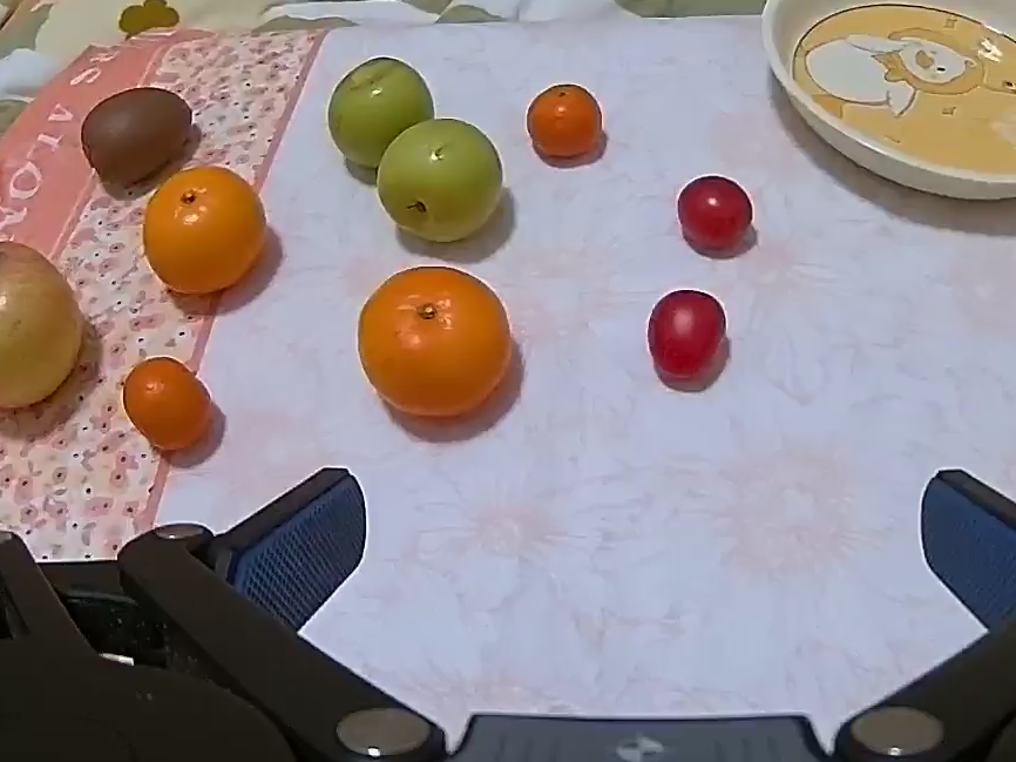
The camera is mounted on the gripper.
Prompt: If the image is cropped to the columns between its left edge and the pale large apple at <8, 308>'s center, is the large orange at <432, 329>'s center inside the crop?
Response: No

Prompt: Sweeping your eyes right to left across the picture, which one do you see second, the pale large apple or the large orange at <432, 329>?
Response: The pale large apple

